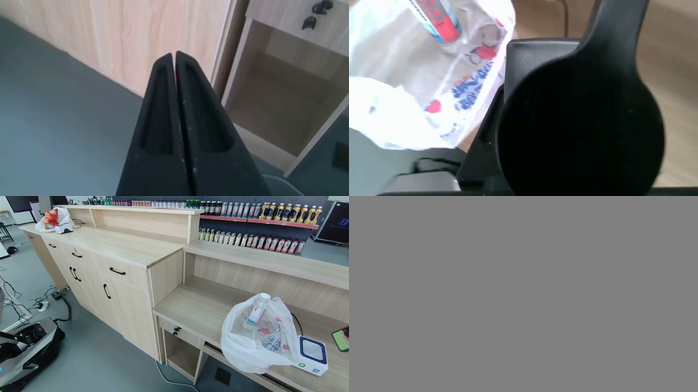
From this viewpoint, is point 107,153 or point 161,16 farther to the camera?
point 107,153

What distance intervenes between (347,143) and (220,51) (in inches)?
25.83

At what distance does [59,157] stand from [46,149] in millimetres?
57

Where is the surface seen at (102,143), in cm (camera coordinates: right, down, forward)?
(-24.3, 15.6, 105.5)

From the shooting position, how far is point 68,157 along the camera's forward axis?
39.99 inches

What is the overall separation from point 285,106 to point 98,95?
0.660 m

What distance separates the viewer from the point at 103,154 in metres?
1.033

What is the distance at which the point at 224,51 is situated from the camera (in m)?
0.832

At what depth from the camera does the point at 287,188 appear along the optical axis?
1070mm

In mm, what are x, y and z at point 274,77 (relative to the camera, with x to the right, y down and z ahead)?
(357, -73, 1158)

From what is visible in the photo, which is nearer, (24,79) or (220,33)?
(220,33)

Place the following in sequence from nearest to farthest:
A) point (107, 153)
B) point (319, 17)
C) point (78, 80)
point (319, 17) → point (107, 153) → point (78, 80)

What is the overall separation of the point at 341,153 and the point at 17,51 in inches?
50.36

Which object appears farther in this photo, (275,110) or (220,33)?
(275,110)

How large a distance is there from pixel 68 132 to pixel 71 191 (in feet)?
0.667

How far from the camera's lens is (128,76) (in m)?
1.088

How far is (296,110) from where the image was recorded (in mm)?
1092

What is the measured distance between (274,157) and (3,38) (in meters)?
1.161

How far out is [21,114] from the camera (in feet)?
3.555

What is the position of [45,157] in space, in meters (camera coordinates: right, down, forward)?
(-0.424, 0.201, 1.009)

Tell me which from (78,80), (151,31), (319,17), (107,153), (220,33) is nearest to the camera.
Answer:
(319,17)

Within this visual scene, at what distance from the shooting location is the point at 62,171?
991 millimetres

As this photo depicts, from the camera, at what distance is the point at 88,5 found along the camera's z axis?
0.947 metres
